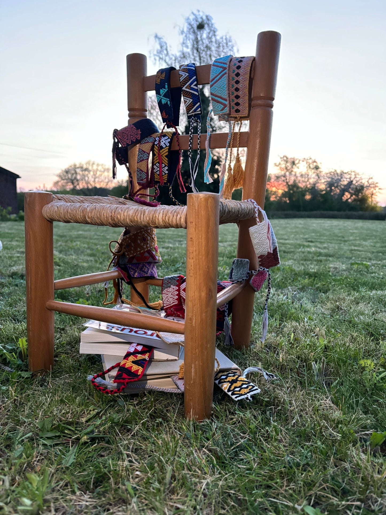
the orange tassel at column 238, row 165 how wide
1.4 centimetres
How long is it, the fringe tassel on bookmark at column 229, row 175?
13.8 centimetres
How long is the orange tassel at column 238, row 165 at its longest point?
12.4 centimetres
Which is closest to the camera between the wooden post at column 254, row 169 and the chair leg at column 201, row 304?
the chair leg
